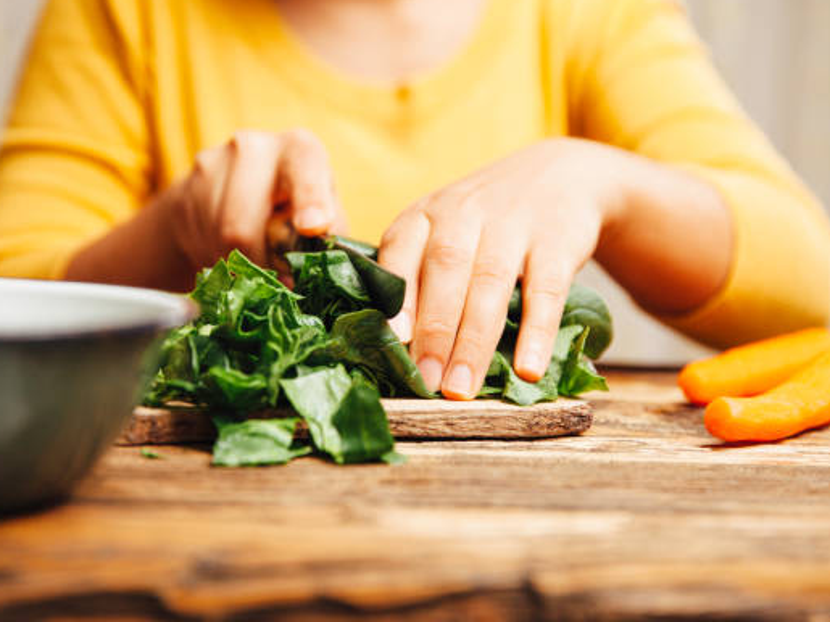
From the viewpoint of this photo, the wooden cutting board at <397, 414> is 59.9 cm away.
